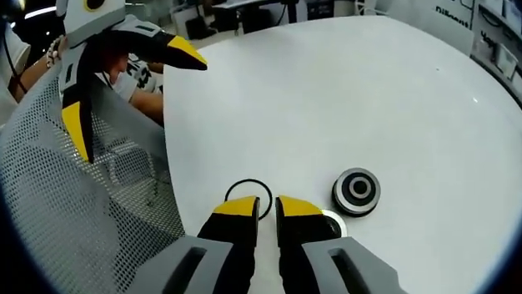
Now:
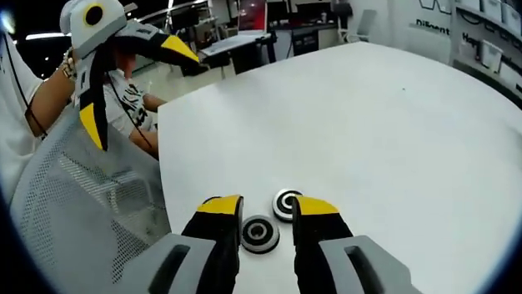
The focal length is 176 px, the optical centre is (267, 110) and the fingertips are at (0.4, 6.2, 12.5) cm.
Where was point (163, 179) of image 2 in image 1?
[169, 151]
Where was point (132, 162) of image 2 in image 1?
[129, 129]
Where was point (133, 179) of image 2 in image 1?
[132, 149]
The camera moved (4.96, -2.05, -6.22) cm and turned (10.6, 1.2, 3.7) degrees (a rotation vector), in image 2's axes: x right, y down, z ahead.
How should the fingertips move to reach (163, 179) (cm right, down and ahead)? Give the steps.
In image 1: (169, 151)
Lens distortion: too large to triangulate
Estimated depth ≈ 24.0 cm
Right of the camera ≈ -17.4 cm
Down from the camera ≈ 11.6 cm
From the fingertips = (right, down, depth) − fingertips = (-17.4, 11.6, 24.0) − (0.4, 6.2, 12.5) = (-17.8, 5.4, 11.5) cm
Is that point where the fingertips would close? no
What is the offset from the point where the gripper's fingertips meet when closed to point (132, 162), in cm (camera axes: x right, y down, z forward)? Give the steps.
In image 1: (129, 129)
Lens distortion: too large to triangulate
Estimated depth ≈ 21.8 cm
Right of the camera ≈ -22.2 cm
Down from the camera ≈ 8.6 cm
From the fingertips = (right, down, depth) − fingertips = (-22.2, 8.6, 21.8) − (0.4, 6.2, 12.5) = (-22.6, 2.4, 9.3) cm
Is that point where the fingertips would close? no
